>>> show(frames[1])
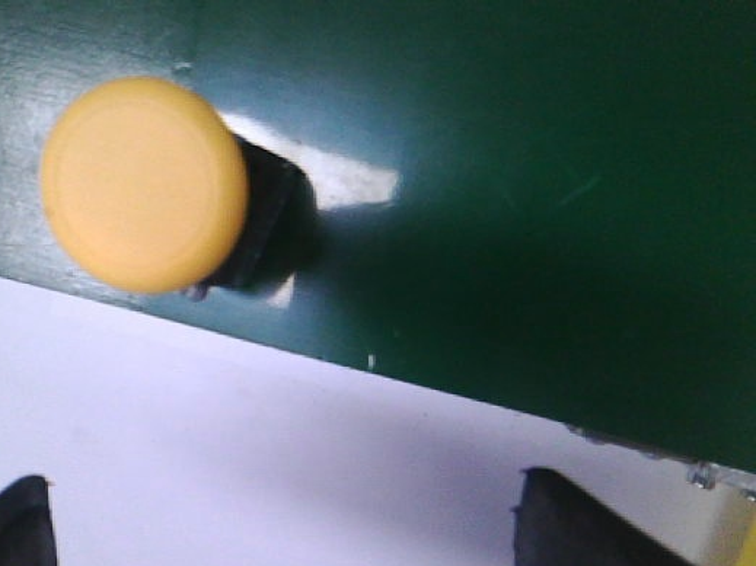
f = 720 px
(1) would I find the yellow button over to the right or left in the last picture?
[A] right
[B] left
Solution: [B] left
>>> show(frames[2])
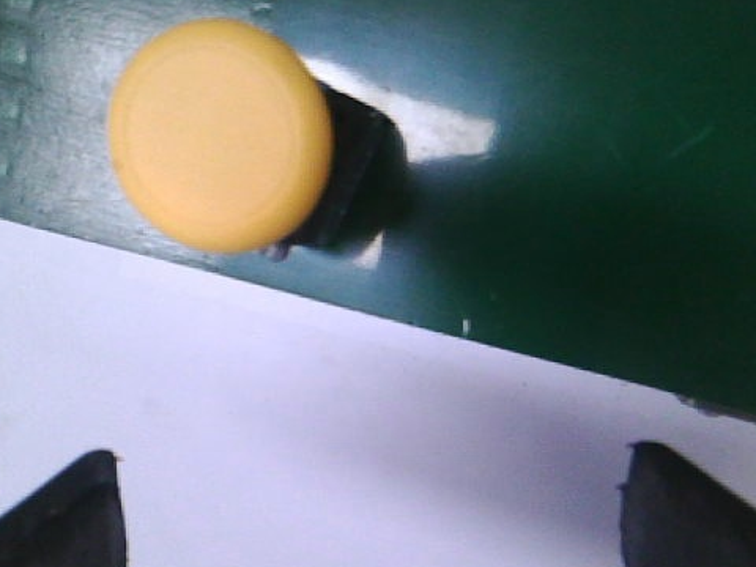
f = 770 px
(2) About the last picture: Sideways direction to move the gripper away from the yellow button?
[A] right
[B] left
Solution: [A] right
